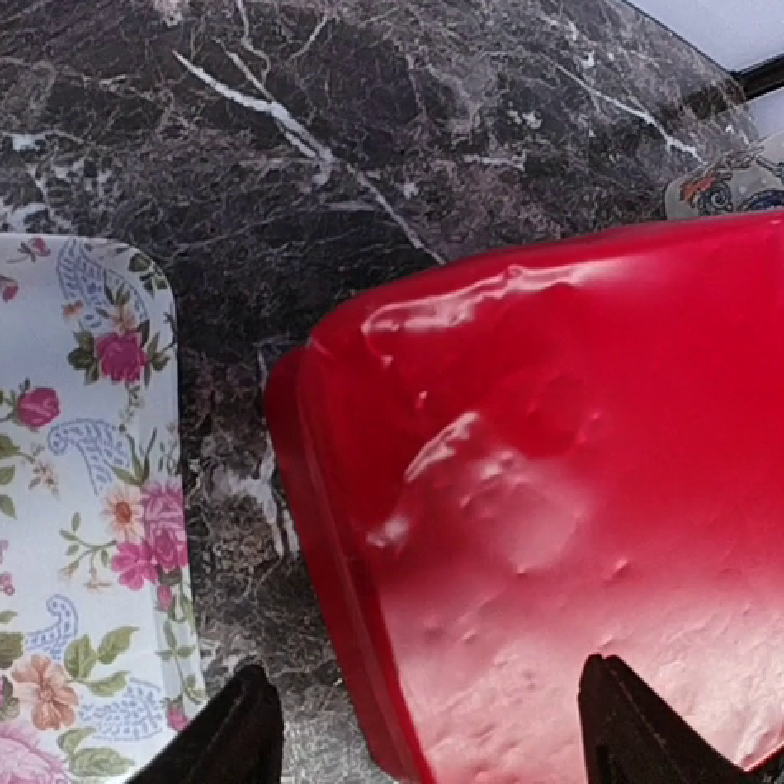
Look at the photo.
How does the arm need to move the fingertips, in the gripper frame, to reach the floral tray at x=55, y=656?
0.113m left, 0.041m down and 0.026m forward
